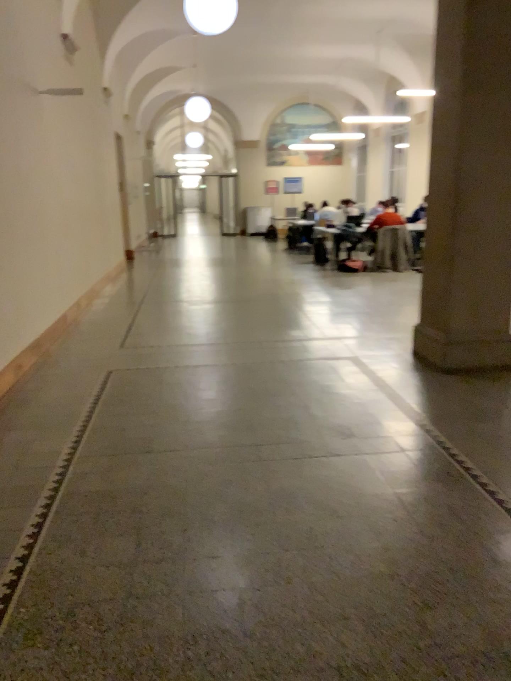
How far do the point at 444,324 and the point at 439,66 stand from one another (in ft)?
6.31

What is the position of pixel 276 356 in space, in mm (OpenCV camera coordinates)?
(194, 204, 4949)

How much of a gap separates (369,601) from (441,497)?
838mm

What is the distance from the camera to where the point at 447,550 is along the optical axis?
228 centimetres

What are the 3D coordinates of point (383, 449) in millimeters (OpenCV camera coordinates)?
(715, 647, 3166)

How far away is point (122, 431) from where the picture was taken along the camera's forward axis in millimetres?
3471

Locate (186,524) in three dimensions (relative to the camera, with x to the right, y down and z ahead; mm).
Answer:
(-296, 832, 2482)

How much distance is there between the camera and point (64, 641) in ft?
6.06

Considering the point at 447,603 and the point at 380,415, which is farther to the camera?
the point at 380,415

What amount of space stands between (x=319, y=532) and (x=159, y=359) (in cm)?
279

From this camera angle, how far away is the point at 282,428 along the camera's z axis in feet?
11.4

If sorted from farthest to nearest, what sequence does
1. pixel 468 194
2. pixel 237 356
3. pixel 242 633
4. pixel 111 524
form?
pixel 237 356 → pixel 468 194 → pixel 111 524 → pixel 242 633

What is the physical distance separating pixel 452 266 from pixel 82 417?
293 centimetres

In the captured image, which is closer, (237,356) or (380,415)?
(380,415)

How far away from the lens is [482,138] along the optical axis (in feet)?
13.9

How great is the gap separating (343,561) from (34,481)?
1.61 m

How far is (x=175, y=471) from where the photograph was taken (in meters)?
2.96

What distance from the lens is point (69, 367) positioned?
474cm

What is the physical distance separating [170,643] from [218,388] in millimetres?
2451

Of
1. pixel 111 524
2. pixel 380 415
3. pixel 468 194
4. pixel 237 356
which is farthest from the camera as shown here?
pixel 237 356

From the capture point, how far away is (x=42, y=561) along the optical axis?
2248 millimetres

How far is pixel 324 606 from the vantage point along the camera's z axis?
6.48 feet

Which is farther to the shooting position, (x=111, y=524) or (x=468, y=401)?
(x=468, y=401)
